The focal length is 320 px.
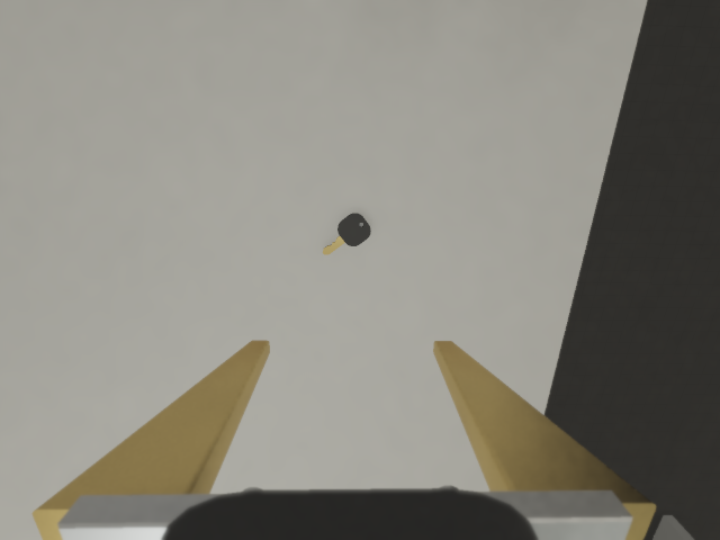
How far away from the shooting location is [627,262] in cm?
126.7

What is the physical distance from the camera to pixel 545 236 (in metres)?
0.291

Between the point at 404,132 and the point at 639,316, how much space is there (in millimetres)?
1602

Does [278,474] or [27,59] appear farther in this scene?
[278,474]

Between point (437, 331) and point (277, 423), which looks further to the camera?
point (277, 423)

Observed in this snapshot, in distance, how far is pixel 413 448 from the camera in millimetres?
364

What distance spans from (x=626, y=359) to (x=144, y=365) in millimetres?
1788

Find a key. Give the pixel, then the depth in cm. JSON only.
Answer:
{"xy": [350, 233], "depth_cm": 28.0}

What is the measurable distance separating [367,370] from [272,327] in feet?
0.344

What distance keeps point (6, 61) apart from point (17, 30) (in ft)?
0.077

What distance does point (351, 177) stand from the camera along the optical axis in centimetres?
26.8

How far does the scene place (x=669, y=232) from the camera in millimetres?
1234

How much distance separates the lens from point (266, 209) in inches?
10.80

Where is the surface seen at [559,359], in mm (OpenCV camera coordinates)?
(870, 390, 1399)

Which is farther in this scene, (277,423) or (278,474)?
(278,474)

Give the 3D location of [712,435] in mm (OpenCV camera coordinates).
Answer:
(1725, 812, 1571)

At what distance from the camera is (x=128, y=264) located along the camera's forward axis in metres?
0.285

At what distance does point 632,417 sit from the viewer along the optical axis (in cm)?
151.7
